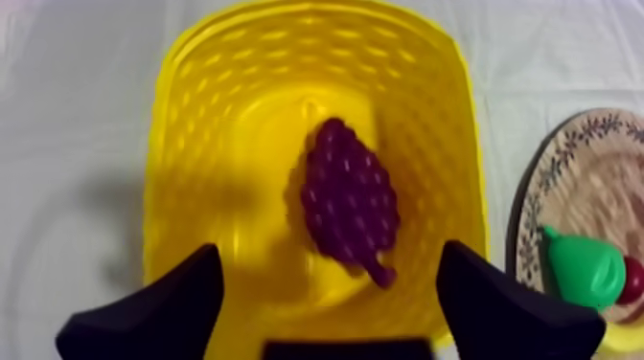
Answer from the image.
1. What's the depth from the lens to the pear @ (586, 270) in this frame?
9.7 inches.
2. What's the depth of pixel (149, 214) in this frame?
7.4 inches.
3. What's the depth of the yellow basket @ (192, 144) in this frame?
10.0 inches.
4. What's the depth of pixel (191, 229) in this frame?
9.6 inches.
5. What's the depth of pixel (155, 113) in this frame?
8.0 inches.
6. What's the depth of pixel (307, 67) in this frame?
11.7 inches.
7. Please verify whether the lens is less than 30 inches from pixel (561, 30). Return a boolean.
True
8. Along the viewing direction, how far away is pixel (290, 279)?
11.6 inches.
